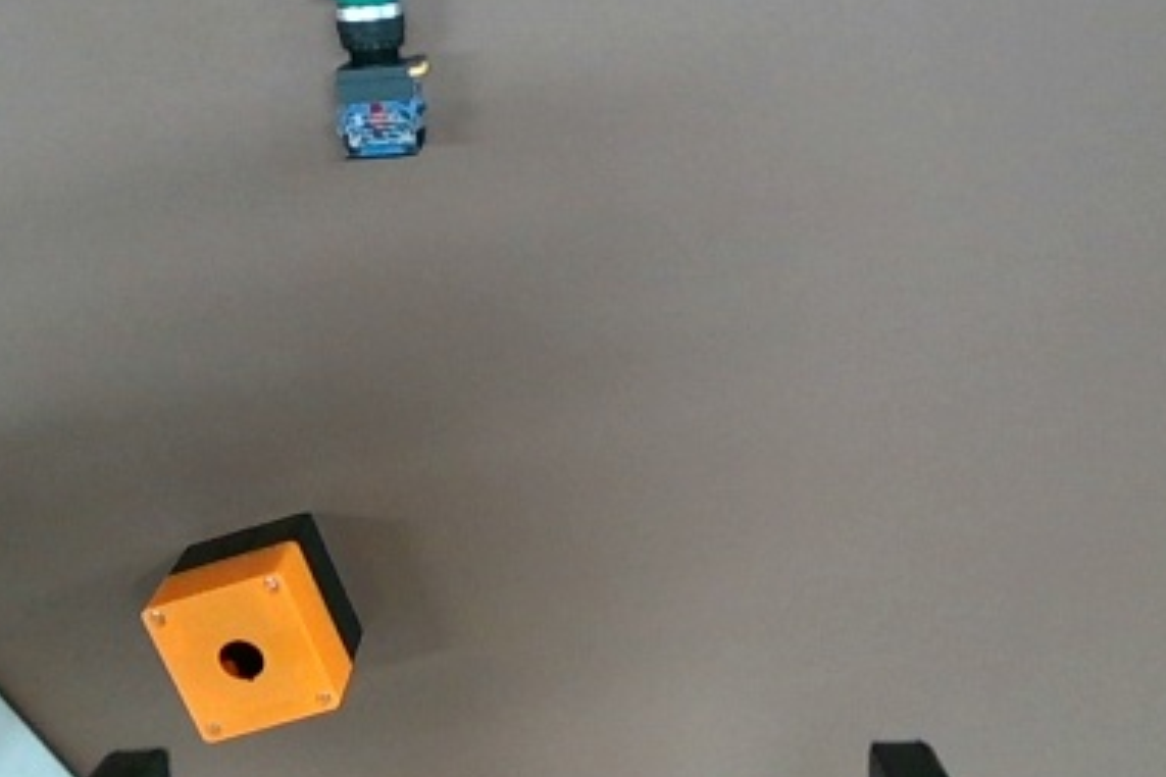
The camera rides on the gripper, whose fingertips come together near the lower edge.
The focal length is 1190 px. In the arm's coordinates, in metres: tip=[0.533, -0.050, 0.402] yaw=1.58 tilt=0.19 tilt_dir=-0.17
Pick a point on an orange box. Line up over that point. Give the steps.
Orange box: pixel (249, 622)
Going straight down, the gripper lands at: (596, 202)
Gap right in the picture: about -0.164 m
Gap up in the picture: about -0.186 m
Picture right, in the arm's axes = (cos(yaw), sin(yaw)) = (cos(1.58), sin(1.58)) = (-0.009, 1.000)
Picture up, in the arm's axes = (-sin(yaw), cos(yaw)) = (-1.000, -0.009)
Move = gap right * picture right + gap up * picture up = -0.164 * (-0.009, 1.000) + (-0.186) * (-1.000, -0.009) = (0.187, -0.162) m
Goal = tip + move = (0.533, -0.050) + (0.187, -0.162) = (0.720, -0.212) m
Length of the move = sqrt(0.187^2 + (-0.162)^2) = 0.247 m
Already lined up (within 0.02 m)? 0.247 >= 0.02, so no
